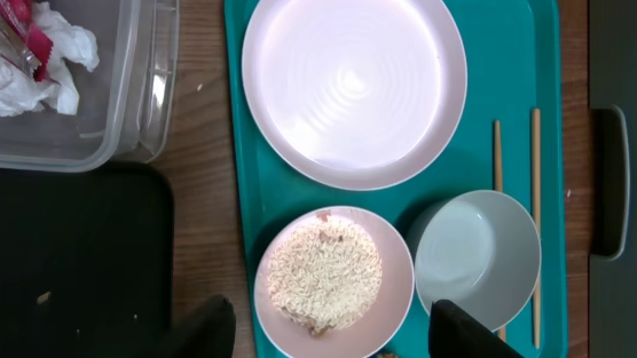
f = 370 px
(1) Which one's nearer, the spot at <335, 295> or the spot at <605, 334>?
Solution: spot at <335, 295>
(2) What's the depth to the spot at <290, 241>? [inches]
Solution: 11.8
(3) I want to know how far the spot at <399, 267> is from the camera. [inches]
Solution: 11.5
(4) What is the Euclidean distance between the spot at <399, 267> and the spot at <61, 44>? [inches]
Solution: 10.9
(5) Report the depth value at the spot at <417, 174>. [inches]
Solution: 13.0
